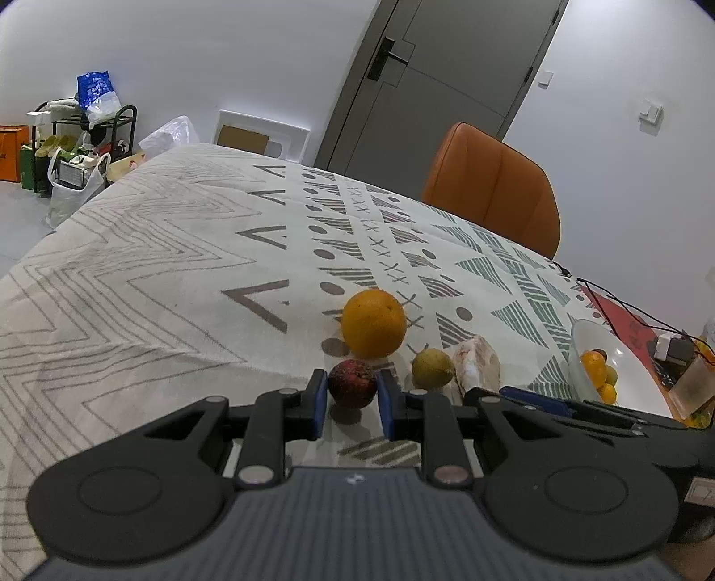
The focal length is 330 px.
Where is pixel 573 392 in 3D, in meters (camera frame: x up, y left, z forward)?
(-0.088, -0.206, 0.255)

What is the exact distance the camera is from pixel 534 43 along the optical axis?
3.800ft

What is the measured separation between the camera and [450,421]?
0.084m

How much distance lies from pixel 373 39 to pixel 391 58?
0.420 feet

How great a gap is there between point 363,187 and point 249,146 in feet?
3.990

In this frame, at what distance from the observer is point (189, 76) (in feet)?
3.795

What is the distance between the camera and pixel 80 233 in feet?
0.585

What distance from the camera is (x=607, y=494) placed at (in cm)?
4.2

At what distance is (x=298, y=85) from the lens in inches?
50.57

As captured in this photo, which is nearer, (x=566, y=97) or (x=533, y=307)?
(x=533, y=307)

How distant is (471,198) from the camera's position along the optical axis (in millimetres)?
730

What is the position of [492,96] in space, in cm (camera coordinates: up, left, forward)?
(103.7, -70.7, 136.8)

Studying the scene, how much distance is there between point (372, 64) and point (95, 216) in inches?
58.55

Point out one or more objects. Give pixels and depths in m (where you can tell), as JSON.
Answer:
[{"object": "plate", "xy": [581, 339], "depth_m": 0.289}, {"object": "small clear cup", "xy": [692, 380]}, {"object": "small dark red fruit", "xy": [352, 383], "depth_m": 0.137}, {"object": "small green-yellow fruit", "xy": [432, 368], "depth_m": 0.192}]

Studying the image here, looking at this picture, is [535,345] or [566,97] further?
[566,97]

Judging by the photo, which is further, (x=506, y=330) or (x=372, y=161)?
(x=372, y=161)

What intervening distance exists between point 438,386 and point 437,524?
157 mm

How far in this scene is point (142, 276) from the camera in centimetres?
17.5
